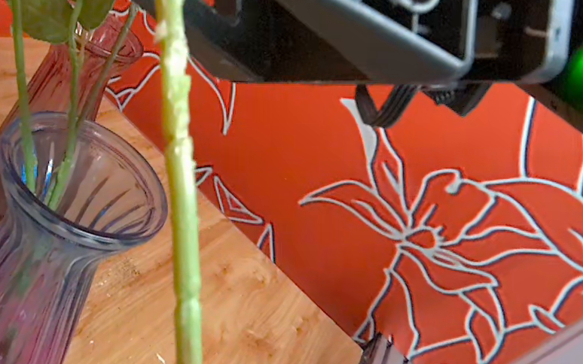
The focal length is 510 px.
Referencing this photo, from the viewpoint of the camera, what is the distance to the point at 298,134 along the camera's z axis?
0.81m

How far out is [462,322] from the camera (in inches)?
31.37

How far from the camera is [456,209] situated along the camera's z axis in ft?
2.51

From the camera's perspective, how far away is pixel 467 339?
0.80 metres

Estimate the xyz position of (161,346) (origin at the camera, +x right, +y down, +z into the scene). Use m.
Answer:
(-0.137, 0.159, 0.515)

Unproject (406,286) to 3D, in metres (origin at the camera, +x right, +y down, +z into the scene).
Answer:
(0.157, 0.141, 0.810)

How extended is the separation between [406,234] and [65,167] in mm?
588

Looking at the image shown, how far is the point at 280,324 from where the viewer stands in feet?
2.22

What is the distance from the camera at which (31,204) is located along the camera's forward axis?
8.84 inches

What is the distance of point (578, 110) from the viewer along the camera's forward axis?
18.6cm

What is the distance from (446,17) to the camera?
0.12m

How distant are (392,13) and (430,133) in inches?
25.98

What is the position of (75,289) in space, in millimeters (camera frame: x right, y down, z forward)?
(-129, 60, 285)

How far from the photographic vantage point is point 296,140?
814mm

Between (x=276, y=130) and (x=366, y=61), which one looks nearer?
(x=366, y=61)

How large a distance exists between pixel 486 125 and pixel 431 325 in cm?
28.0

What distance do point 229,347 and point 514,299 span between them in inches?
15.98

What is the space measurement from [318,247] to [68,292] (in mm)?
583

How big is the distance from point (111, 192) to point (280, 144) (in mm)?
527
